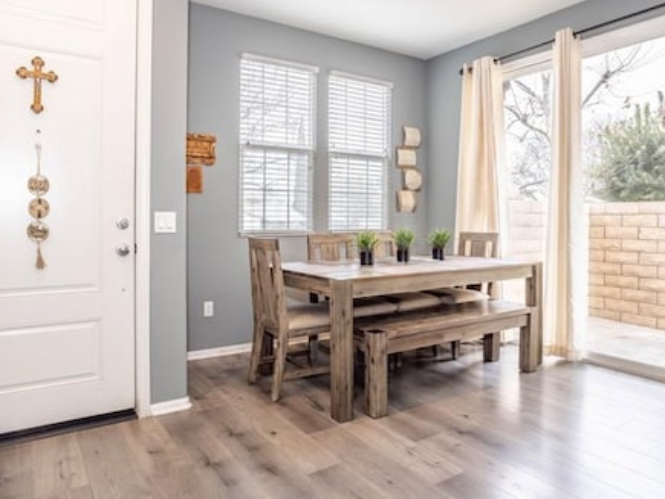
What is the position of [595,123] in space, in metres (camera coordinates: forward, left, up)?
(3.78, -2.08, 1.00)

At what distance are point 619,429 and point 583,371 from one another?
3.36 feet

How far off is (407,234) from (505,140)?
1637mm

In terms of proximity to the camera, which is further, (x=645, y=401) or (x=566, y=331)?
(x=566, y=331)

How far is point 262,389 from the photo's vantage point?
3.14 m

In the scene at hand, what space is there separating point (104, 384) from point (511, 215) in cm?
355

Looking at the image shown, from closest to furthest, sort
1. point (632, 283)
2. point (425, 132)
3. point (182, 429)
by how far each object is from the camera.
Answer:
point (182, 429)
point (632, 283)
point (425, 132)

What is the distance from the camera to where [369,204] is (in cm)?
479

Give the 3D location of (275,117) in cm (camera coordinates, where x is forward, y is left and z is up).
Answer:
(417, 50, 116)

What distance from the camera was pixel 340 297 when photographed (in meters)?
2.64

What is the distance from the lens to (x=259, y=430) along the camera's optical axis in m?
2.53

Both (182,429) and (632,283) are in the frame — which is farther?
(632,283)

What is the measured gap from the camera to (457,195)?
465 centimetres

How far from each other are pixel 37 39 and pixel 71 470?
6.65ft

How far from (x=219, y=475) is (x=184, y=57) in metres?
2.19

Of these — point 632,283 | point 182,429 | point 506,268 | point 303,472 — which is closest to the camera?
point 303,472

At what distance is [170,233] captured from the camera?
108 inches

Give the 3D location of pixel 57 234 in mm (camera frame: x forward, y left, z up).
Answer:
(2438, 1394, 76)

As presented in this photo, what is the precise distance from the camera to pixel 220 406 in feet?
9.38

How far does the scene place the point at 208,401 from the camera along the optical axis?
2.93 m

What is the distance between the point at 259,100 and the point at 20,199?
220cm

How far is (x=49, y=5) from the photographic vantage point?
7.73 ft

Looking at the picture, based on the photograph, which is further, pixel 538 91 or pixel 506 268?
pixel 538 91
